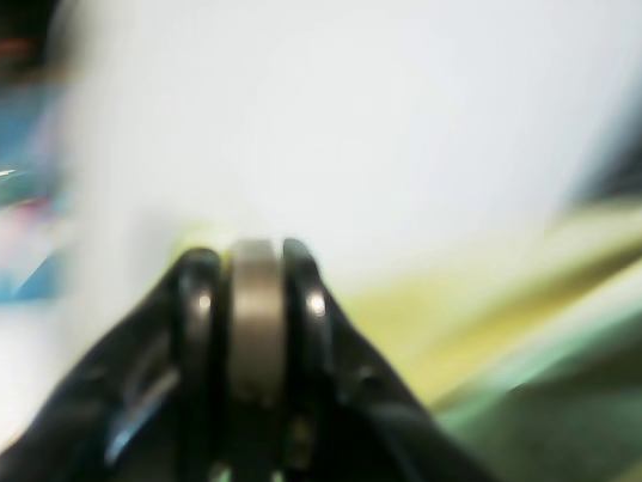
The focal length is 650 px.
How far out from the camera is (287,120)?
615 millimetres

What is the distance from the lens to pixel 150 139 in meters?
0.548

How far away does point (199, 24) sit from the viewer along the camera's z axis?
0.529m

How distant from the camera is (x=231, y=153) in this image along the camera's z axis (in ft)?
1.969

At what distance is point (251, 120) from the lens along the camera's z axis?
59.4cm

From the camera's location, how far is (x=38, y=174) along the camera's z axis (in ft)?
3.374

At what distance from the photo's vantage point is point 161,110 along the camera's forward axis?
0.544m

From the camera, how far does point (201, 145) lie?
579mm

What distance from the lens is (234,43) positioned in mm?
553

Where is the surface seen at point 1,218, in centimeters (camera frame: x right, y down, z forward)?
(-47.0, -3.4, 92.1)
